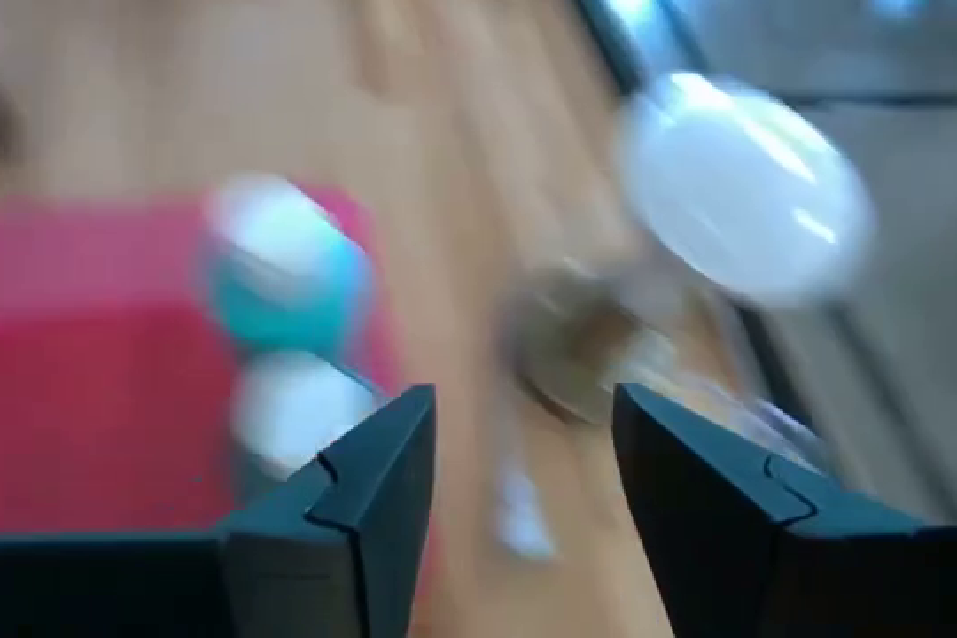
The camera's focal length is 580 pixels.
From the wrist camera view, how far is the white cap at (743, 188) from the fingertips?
About 13.8 centimeters

